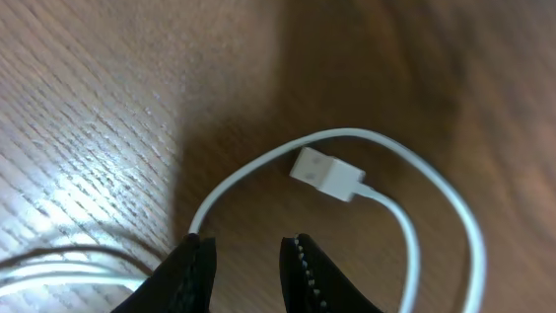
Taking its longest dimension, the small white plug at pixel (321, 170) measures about 26 millimetres.
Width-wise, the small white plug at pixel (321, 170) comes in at 13 millimetres.
